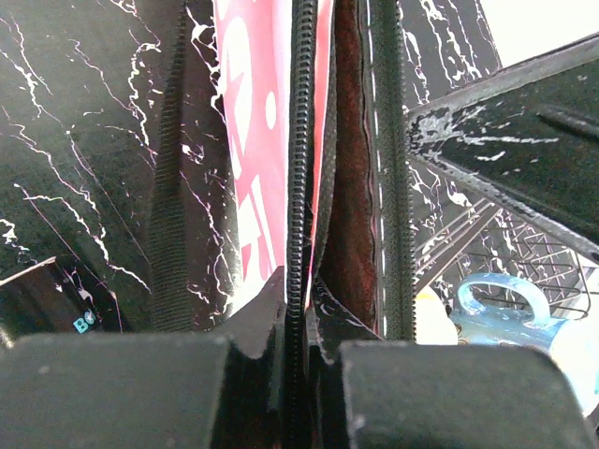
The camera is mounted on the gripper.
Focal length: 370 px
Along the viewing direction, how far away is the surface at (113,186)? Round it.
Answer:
26 cm
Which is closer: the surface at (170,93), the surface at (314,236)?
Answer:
the surface at (314,236)
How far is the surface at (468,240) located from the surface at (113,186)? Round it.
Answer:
39 cm
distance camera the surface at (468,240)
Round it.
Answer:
44 cm
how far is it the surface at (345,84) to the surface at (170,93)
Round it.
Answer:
23 cm
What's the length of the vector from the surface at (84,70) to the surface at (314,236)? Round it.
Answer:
25 cm
